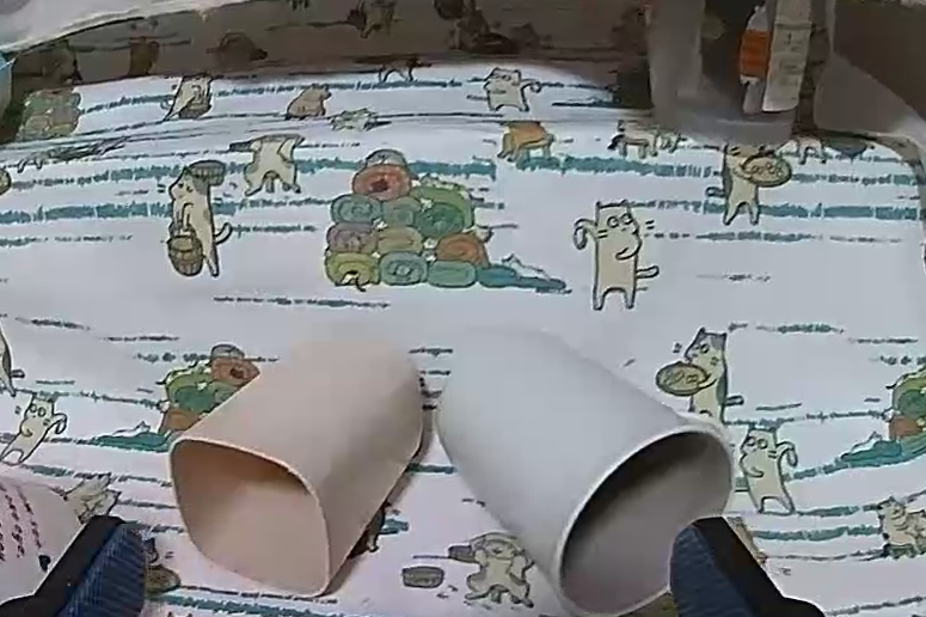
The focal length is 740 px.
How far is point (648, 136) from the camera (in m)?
0.320
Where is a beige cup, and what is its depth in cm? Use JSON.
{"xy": [312, 451], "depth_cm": 25.8}
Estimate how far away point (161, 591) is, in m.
0.274
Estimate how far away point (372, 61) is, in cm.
42.4
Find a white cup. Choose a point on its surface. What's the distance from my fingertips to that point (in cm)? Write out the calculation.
Where the fingertips would meet: at (415, 524), depth ~ 12.9 cm
White cup: at (590, 472), depth ~ 23.2 cm
Ahead = object depth - fingertip depth = 23.2 - 12.9 = 10.3 cm
Right of the fingertips ~ 5.8 cm
Down from the fingertips ~ 1.3 cm
Total distance = sqrt(ahead**2 + right**2 + down**2) = sqrt(10.3**2 + 5.8**2 + 1.3**2) = 11.9 cm
